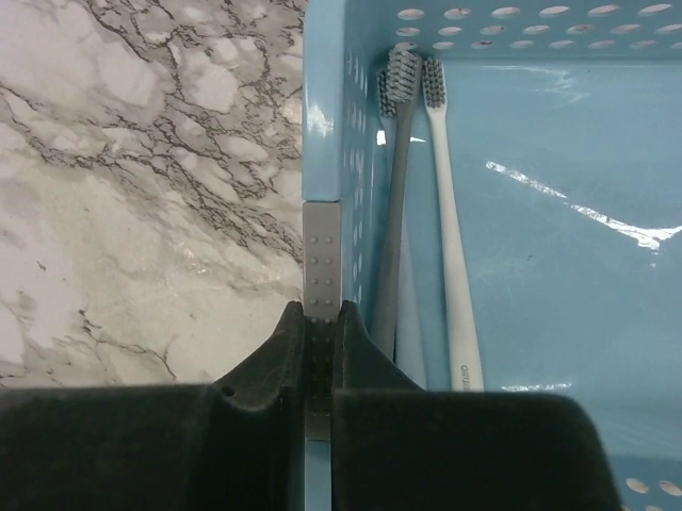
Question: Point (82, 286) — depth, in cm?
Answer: 23.1 cm.

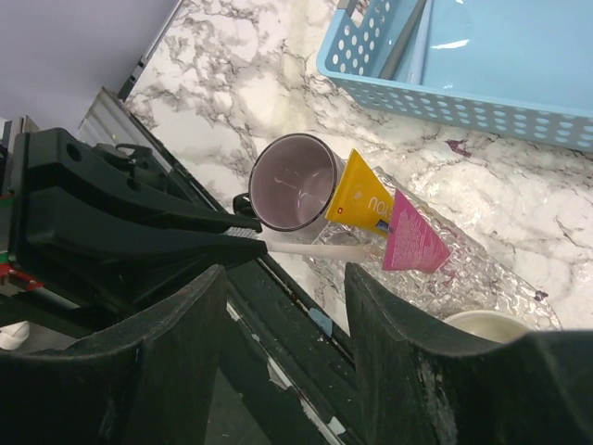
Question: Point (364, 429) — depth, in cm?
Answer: 33.7 cm.

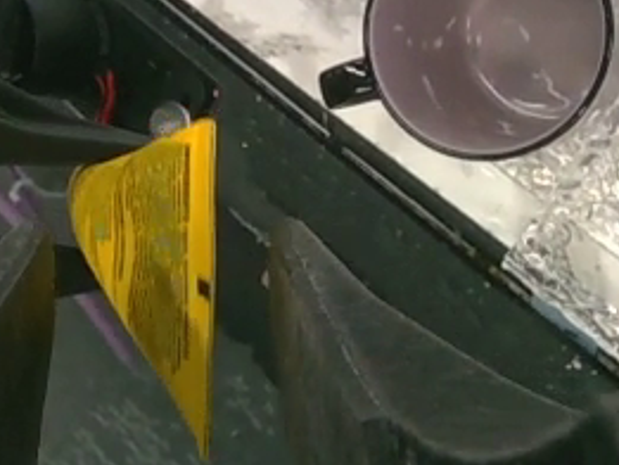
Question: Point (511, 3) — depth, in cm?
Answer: 39.7 cm.

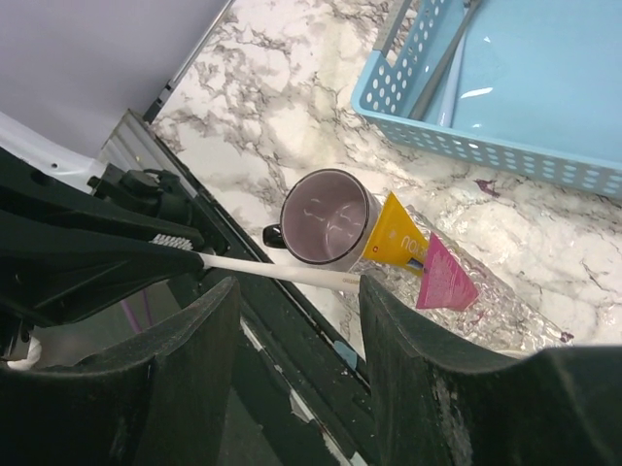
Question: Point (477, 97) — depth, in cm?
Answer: 38.6 cm.

